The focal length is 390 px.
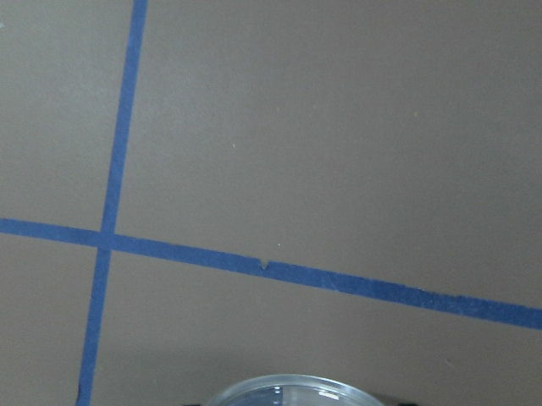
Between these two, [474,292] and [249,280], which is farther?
[249,280]

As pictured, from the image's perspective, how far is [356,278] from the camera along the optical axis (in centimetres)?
21.2

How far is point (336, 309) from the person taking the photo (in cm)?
21.3

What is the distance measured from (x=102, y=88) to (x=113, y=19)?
0.151 ft

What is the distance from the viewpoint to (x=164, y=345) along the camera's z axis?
0.766 feet

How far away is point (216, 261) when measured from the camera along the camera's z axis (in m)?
0.230

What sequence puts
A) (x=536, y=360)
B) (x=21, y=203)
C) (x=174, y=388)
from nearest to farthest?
1. (x=536, y=360)
2. (x=174, y=388)
3. (x=21, y=203)

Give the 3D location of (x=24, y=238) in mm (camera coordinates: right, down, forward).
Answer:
(-165, 22, 262)

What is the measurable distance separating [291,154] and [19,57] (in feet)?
0.681

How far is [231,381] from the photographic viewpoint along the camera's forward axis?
0.223m

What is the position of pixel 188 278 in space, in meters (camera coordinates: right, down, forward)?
(-0.049, 0.044, 0.233)

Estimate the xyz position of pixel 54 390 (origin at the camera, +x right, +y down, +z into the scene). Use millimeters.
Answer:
(-138, 119, 249)

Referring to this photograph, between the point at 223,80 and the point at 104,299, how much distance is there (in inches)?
6.04

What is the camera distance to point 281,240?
8.77 inches

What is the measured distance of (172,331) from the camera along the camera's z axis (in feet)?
0.765

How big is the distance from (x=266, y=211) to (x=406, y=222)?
0.077 metres

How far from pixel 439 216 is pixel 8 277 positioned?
0.897ft

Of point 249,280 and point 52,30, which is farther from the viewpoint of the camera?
point 52,30

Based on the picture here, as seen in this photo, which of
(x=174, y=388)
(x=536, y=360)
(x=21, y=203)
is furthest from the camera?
(x=21, y=203)

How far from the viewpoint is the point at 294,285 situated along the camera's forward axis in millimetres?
219

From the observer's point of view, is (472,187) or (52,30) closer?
(472,187)

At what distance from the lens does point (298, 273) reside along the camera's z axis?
0.219m

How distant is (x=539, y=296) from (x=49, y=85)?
0.317 m
